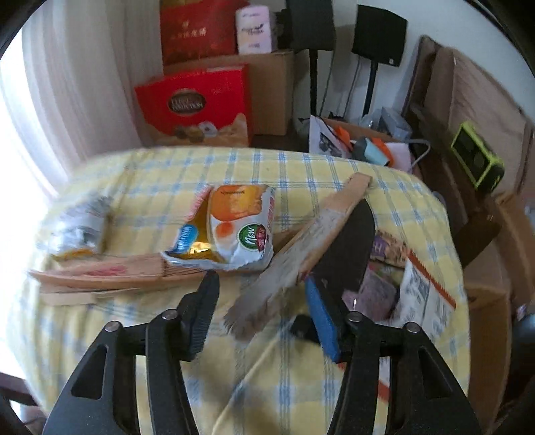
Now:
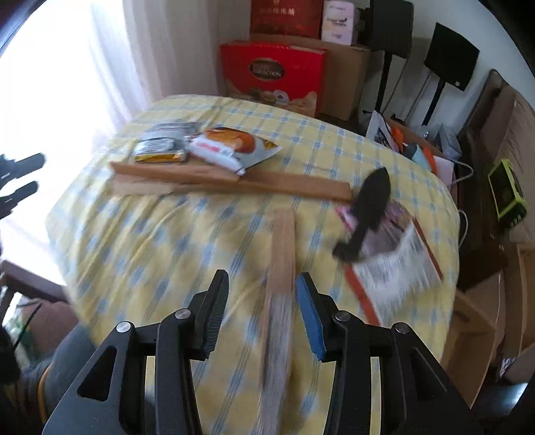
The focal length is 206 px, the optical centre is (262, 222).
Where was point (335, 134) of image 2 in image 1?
[275, 161]
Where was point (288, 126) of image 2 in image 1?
[214, 168]
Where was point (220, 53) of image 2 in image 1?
[136, 96]
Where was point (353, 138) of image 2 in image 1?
[298, 159]
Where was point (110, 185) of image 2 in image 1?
[41, 295]
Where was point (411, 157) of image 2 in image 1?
[364, 155]
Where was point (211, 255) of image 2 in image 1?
hidden
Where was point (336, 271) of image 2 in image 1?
[325, 360]
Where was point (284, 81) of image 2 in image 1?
[207, 110]
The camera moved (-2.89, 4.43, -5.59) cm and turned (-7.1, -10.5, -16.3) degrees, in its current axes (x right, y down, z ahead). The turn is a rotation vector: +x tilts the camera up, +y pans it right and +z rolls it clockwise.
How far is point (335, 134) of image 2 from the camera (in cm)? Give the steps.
In image 1: (275, 161)
Lens distortion: too large to triangulate
Estimated depth: about 27.0 cm
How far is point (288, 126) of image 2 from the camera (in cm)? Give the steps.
In image 1: (214, 168)
Lens distortion: too large to triangulate
Estimated depth: about 27.8 cm
